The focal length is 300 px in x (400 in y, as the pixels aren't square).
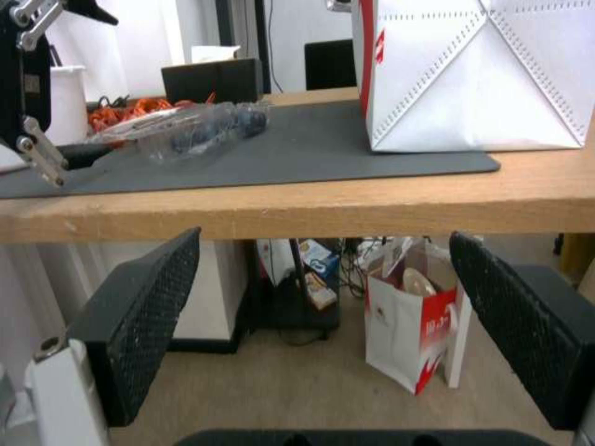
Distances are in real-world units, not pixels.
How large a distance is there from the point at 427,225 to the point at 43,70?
363 mm

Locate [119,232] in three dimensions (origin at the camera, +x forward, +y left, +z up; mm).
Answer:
(270, 163, -4)

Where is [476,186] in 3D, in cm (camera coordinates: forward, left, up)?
(23.8, -14.1, 2.4)

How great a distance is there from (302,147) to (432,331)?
79.7cm

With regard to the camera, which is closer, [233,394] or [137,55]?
[137,55]

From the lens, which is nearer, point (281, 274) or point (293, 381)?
point (293, 381)

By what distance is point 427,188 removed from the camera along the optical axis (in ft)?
0.80

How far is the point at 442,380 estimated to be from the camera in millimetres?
1062

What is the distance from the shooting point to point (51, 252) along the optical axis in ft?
3.61

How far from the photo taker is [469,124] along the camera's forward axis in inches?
11.50

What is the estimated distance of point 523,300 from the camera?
3.23 inches

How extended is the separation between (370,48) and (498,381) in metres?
1.11

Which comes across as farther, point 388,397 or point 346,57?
point 346,57

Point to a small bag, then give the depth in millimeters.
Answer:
(408, 322), 960 millimeters

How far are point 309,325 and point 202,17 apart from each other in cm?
92.5

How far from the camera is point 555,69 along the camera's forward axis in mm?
266

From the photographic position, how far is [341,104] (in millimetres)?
593

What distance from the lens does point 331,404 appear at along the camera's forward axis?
40.36 inches
